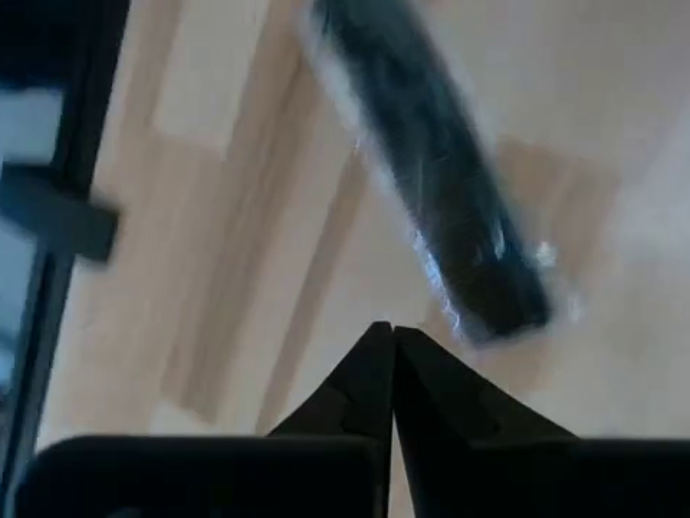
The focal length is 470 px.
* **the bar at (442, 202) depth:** 146 millimeters.
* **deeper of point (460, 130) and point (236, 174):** Point (236, 174).
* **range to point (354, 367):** 79 millimeters.
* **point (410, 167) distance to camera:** 148 millimeters.
